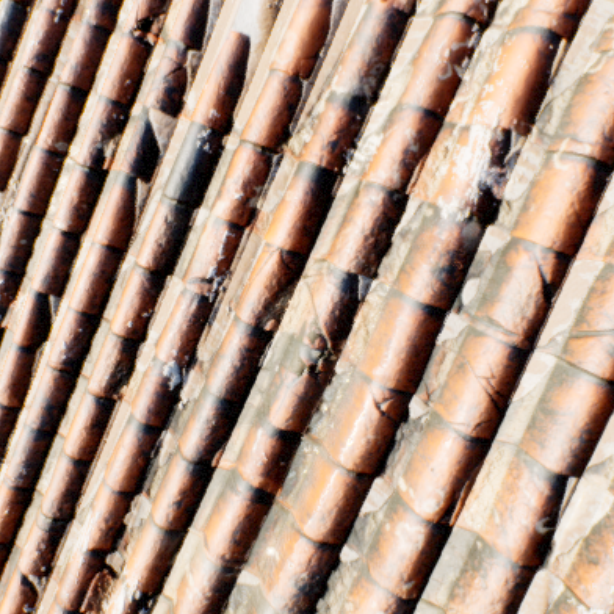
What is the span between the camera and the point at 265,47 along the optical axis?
4.75ft

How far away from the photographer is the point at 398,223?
4.27ft

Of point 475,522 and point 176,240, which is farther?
point 176,240

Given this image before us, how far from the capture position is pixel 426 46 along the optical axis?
1280 millimetres

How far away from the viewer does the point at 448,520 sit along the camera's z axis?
3.97 ft

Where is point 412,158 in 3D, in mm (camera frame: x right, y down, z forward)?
(246, -356, 1272)

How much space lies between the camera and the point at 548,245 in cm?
116

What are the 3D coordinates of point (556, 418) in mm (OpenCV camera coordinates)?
(522, 242, 1129)

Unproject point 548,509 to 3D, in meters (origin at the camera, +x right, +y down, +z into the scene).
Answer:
(0.51, 0.44, 1.12)

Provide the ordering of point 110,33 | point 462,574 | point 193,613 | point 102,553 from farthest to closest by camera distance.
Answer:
point 110,33, point 102,553, point 193,613, point 462,574

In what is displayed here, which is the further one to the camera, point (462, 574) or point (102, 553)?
point (102, 553)

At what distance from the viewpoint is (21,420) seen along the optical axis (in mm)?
1648

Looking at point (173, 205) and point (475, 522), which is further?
point (173, 205)

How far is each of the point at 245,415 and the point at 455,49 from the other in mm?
1056

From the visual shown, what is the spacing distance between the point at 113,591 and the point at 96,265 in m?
1.04

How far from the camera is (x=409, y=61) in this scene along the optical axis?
4.35ft

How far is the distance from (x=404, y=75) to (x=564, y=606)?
1275mm

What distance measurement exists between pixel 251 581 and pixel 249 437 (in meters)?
0.40

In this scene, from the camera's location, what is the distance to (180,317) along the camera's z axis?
1.40 meters

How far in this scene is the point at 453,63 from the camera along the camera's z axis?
4.13 feet

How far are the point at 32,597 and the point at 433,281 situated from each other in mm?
1613

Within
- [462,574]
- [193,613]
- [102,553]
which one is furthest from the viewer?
[102,553]

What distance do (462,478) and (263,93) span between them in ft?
3.63
